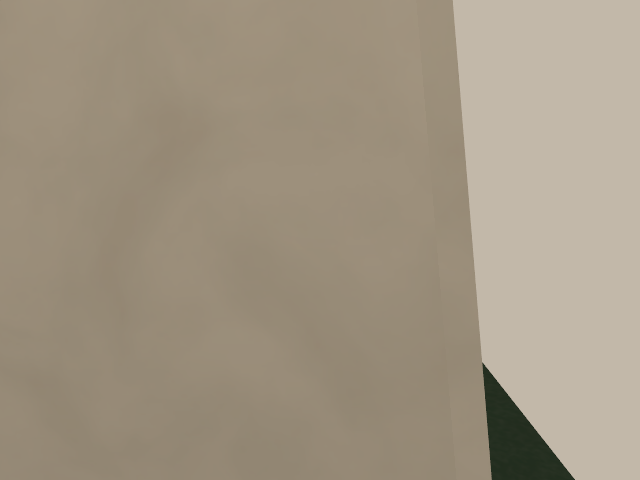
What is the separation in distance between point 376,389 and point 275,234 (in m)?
0.29

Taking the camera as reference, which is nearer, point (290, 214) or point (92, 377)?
point (290, 214)

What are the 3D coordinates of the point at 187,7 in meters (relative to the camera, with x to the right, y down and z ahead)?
(-0.216, -0.380, 0.593)

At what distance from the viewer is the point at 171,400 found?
626mm

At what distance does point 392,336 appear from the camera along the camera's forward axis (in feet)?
1.86

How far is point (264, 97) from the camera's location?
580mm

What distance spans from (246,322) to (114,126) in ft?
1.32

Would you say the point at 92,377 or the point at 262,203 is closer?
the point at 262,203

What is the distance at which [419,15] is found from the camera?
54.0 centimetres

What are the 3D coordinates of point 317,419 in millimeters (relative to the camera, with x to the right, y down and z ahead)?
(-4, 291, 589)

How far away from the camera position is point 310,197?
0.58 metres

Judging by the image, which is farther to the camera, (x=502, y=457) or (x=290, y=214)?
(x=502, y=457)

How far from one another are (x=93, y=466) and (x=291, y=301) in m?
0.48

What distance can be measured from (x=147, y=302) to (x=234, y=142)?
1.022 feet

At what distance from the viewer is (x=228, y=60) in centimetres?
58.6

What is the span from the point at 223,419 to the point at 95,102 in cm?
58.4

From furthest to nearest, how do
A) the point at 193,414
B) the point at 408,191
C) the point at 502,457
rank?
the point at 502,457 → the point at 193,414 → the point at 408,191

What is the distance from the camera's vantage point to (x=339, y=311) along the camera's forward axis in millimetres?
576

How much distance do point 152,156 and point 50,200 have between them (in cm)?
21.1

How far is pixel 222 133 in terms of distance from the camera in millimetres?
593

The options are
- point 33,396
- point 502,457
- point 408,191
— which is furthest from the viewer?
point 502,457

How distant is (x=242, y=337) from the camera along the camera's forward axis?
60.2 cm

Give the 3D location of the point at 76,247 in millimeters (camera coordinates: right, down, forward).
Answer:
(-430, 13, 641)
